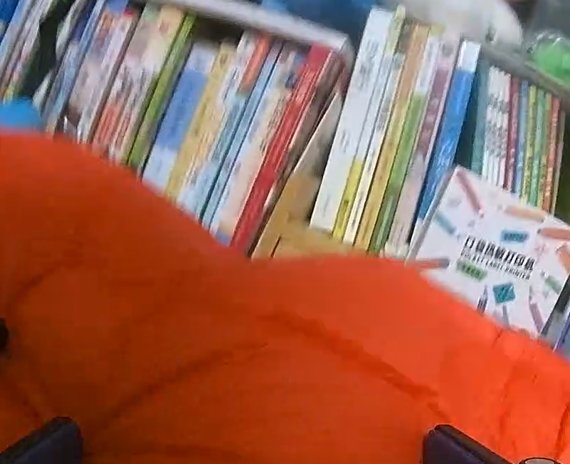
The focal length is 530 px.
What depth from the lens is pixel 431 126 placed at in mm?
439

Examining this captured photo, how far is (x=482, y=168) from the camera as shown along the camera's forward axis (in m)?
0.44

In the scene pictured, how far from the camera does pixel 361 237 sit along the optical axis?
45.6 cm

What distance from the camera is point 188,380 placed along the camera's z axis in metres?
0.13

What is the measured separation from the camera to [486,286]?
14.55 inches

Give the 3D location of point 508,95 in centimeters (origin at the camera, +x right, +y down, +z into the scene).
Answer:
(19.5, -12.4, 43.0)

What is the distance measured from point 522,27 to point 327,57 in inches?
10.50

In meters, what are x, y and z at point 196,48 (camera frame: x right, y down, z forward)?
(-0.077, -0.167, 0.460)

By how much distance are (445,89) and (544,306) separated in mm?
198

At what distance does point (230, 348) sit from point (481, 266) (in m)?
0.28

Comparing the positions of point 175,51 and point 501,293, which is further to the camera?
point 175,51

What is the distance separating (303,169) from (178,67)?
5.87 inches

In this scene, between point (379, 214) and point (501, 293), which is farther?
point (379, 214)

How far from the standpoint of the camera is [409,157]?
444 millimetres

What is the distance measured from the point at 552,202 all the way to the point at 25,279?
0.41 m

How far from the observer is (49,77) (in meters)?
0.45

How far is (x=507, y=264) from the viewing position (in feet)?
1.20

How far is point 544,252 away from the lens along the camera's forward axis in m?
0.36

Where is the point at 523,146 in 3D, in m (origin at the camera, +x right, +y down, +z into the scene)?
(0.205, -0.079, 0.426)

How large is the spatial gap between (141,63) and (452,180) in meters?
0.28

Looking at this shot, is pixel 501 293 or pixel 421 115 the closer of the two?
pixel 501 293
